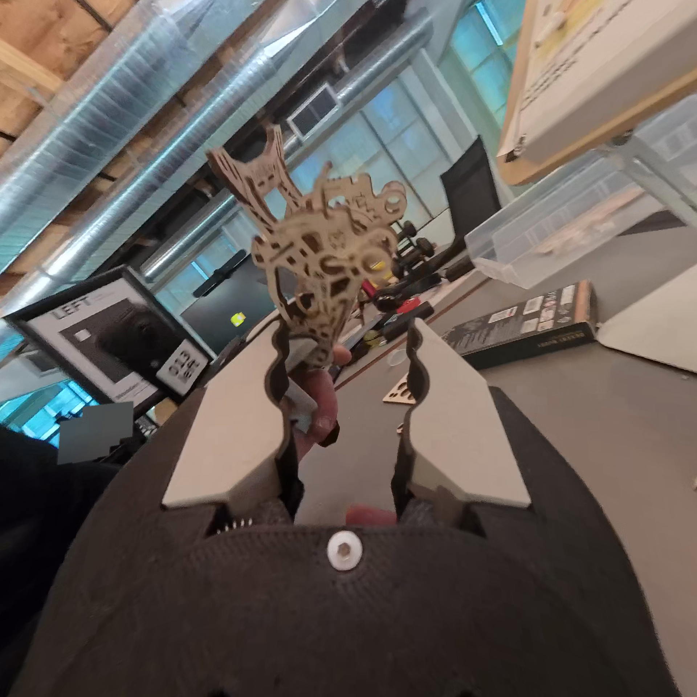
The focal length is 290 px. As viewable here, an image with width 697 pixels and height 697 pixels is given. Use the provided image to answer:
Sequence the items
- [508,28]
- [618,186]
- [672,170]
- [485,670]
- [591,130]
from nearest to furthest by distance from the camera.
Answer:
[485,670] → [591,130] → [672,170] → [618,186] → [508,28]

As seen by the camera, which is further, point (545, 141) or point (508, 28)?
point (508, 28)

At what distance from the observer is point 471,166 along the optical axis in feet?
4.532

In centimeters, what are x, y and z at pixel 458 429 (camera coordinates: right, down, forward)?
(2.9, 2.1, 7.7)

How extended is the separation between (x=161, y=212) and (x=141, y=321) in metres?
4.745

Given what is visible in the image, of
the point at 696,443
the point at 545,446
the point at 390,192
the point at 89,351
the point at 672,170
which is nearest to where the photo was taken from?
the point at 545,446

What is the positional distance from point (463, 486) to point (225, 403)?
0.065 metres

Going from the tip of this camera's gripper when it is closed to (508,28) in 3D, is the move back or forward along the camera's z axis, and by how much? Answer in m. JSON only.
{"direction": "forward", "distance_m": 3.881}

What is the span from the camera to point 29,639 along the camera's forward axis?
0.645 ft

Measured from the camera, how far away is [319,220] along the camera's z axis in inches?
4.38

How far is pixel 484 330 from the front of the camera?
363 millimetres

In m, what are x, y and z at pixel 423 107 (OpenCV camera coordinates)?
(1.148, -3.711, 4.499)

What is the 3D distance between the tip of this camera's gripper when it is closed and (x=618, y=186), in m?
0.462

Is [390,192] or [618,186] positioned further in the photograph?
[618,186]

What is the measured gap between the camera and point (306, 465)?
0.444 m

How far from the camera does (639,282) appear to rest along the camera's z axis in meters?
0.291

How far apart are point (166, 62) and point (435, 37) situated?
3.595 meters

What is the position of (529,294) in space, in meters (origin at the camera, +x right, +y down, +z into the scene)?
(0.268, -0.080, 0.433)

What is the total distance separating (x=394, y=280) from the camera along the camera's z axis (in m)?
1.646

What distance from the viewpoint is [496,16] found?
158.33 inches

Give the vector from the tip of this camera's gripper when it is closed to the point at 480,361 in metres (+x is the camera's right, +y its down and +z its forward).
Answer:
(0.153, 0.030, 0.188)

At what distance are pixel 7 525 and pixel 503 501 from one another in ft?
1.171

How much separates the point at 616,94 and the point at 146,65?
3056 mm

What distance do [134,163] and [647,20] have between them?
380.6cm

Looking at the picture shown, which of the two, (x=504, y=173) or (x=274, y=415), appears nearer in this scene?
(x=274, y=415)

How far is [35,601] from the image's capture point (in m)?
0.214

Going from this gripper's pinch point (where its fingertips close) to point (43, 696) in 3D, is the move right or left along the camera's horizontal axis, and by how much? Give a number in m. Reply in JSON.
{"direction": "left", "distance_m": 0.041}
